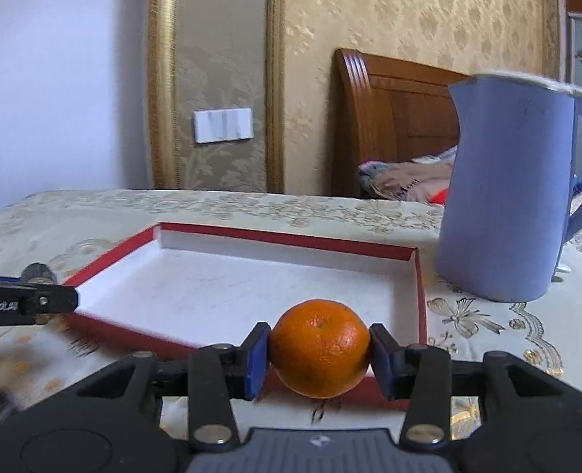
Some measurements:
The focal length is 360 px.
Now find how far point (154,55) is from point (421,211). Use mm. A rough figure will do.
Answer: about 783mm
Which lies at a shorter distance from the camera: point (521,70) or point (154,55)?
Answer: point (154,55)
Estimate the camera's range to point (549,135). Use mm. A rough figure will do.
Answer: about 277mm
